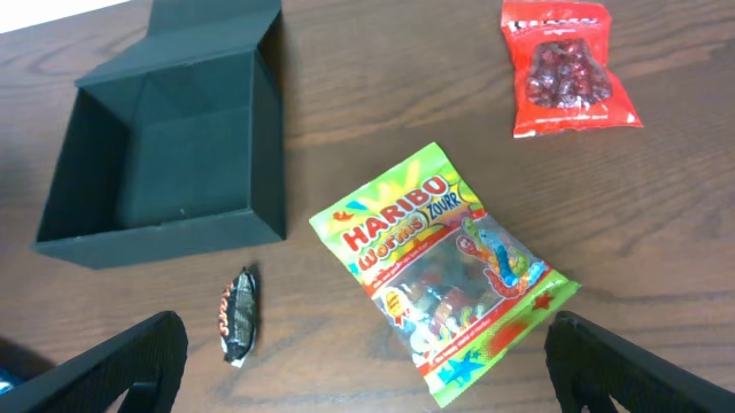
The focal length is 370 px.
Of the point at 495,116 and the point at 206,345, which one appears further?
the point at 495,116

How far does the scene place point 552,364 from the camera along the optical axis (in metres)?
0.094

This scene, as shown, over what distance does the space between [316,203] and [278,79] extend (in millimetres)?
182

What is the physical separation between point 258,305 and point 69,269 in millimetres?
219

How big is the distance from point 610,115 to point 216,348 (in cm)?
42.1

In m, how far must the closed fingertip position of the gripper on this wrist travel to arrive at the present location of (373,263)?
0.220

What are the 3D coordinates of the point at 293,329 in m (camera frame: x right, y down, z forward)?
(-0.063, 0.111, 0.329)

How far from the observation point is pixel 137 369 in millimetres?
75

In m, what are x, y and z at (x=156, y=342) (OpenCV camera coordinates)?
(-0.046, 0.031, 0.082)

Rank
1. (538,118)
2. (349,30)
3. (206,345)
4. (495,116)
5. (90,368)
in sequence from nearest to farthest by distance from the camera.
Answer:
(90,368) < (206,345) < (538,118) < (495,116) < (349,30)

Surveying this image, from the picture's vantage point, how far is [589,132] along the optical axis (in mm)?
367

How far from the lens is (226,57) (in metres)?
0.375

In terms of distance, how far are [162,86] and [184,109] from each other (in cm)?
4.0

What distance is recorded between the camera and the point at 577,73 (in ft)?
1.191

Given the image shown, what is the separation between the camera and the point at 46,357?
1.153 feet

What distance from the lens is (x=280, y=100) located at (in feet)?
1.431

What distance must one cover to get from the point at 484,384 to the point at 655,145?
27.7 centimetres

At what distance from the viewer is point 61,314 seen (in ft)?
1.205

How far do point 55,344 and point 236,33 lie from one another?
1.238 feet

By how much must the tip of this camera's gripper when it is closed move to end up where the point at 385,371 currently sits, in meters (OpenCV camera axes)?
(0.018, 0.102, 0.211)

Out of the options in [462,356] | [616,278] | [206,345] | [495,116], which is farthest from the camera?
[495,116]

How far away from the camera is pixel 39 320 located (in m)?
0.368

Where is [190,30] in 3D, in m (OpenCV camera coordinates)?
(-0.243, -0.243, 0.516)

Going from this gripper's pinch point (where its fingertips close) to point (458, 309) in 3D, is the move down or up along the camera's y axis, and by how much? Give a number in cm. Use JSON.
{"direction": "down", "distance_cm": 4.7}

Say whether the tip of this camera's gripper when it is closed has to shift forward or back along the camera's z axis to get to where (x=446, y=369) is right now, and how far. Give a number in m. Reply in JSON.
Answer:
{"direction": "forward", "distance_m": 0.189}

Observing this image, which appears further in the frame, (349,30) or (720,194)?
(349,30)

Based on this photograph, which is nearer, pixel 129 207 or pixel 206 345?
pixel 206 345
